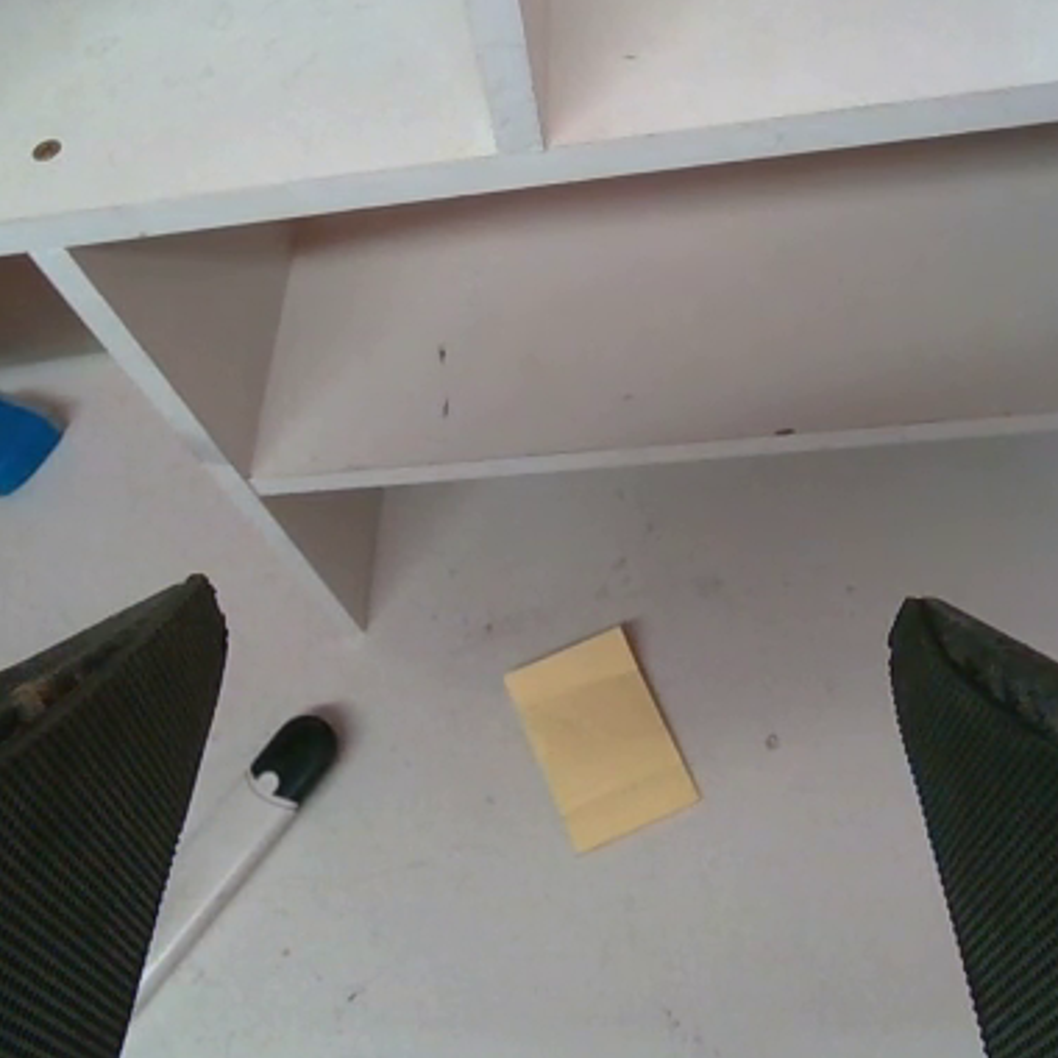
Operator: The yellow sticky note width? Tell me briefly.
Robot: The yellow sticky note is roughly 50 mm across.
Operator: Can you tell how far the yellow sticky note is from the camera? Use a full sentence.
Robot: As far as I can tell, the yellow sticky note is 428 mm from the camera.
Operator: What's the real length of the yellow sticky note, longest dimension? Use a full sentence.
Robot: The longest visible dimension of the yellow sticky note is 75 mm.
